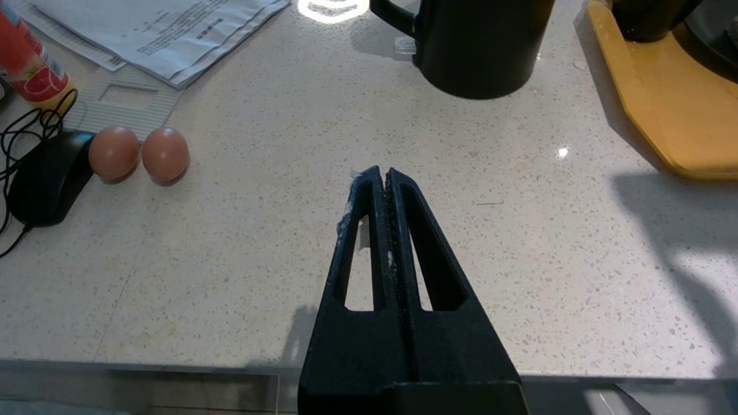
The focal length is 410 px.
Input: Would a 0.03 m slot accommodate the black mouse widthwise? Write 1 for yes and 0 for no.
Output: 0
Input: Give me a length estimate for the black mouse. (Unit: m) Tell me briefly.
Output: Best guess, 0.107 m.
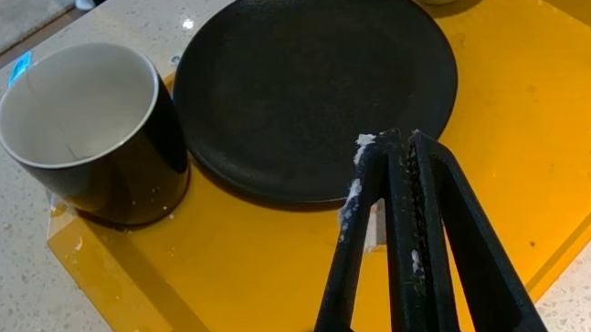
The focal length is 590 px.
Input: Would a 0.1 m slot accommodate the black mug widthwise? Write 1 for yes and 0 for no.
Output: 1
